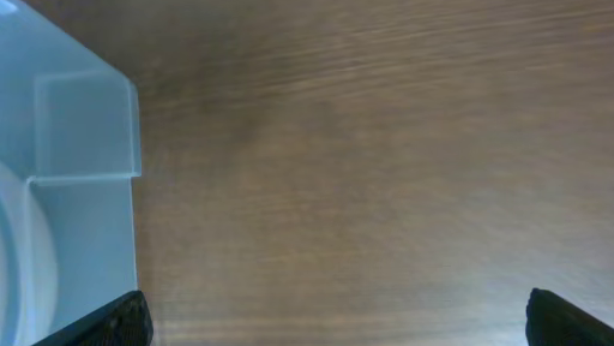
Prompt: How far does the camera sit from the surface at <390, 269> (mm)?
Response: 240 mm

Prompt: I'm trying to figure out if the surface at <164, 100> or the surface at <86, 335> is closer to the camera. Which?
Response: The surface at <86, 335>

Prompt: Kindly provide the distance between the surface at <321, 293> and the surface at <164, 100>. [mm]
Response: 166 mm

